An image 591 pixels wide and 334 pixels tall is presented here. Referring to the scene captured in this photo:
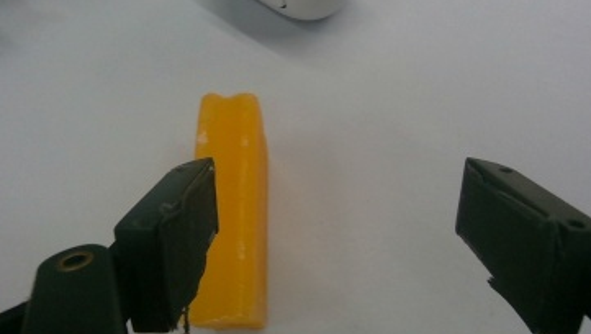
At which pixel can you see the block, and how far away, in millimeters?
(234, 202), 152 millimeters

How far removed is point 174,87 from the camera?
0.268 m

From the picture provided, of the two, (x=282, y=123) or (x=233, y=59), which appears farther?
(x=233, y=59)

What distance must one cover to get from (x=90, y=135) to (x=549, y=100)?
325 mm

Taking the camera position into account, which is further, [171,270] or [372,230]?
[372,230]

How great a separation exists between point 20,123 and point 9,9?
0.132 metres

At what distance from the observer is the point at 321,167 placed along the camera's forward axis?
0.231 m

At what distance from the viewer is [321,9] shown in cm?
26.4

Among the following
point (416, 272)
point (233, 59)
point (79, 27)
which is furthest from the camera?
point (79, 27)

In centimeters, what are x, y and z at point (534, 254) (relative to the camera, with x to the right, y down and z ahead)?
(4.8, 1.7, 6.9)

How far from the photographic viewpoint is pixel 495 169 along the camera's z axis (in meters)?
0.086

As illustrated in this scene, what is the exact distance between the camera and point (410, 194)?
21.9 cm

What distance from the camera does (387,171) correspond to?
0.227 m

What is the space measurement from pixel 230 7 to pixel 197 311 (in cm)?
25.1

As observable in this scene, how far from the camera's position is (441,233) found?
0.681 ft

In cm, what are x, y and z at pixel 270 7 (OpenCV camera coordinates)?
(-2.0, -13.5, 29.8)

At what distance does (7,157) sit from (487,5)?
1.255 ft

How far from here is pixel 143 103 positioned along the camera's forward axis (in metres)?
0.263
